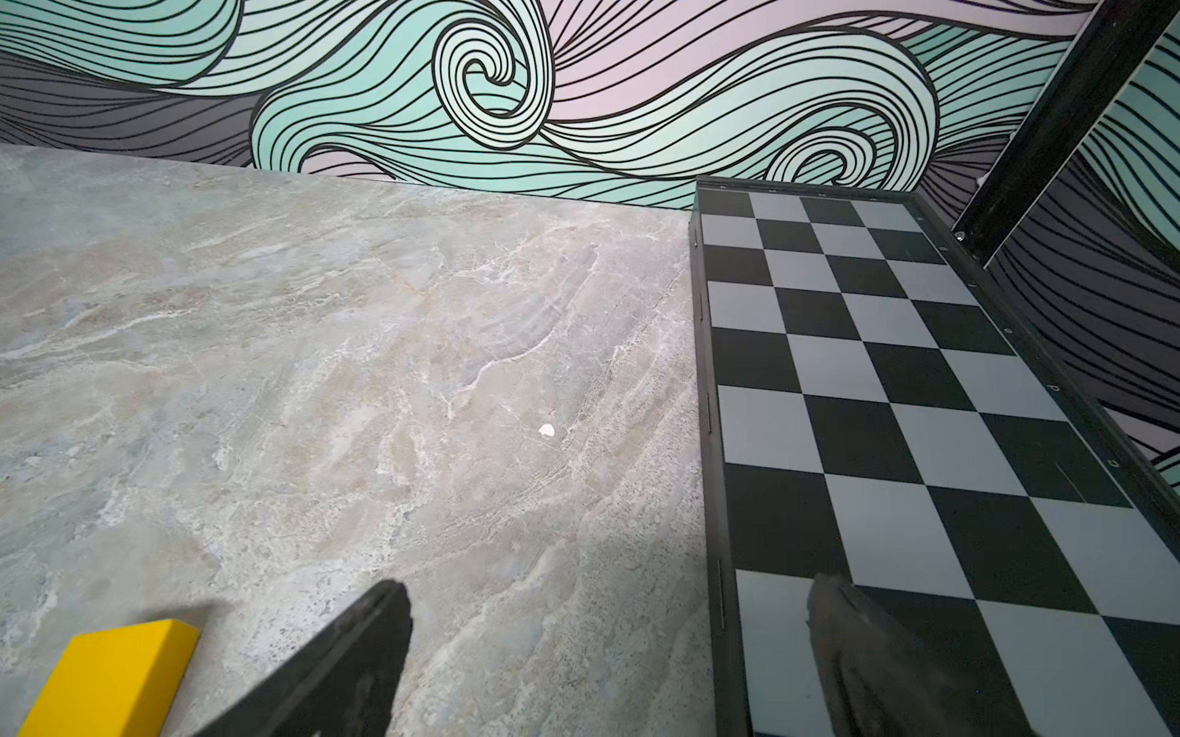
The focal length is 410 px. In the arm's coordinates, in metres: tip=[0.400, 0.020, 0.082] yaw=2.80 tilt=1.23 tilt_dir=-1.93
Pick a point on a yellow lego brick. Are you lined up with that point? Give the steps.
Yellow lego brick: at (117, 677)
Spot straight below the gripper: (596, 670)
Gap right in the picture ≈ -0.160 m
Gap up in the picture ≈ -0.005 m
Picture right, in the arm's axes = (cos(yaw), sin(yaw)) = (cos(2.80), sin(2.80)) = (-0.942, 0.335)
Picture up, in the arm's axes = (-sin(yaw), cos(yaw)) = (-0.335, -0.942)
Move = gap right × picture right + gap up × picture up = -0.160 × (-0.942, 0.335) + (-0.005) × (-0.335, -0.942) = (0.152, -0.049) m
Target = tip + move = (0.400, 0.020) + (0.152, -0.049) = (0.552, -0.029) m
Distance to move = √(0.152² + (-0.049)²) = 0.160 m
Lined up (within 0.02 m)? 0.160 ≥ 0.02, so no
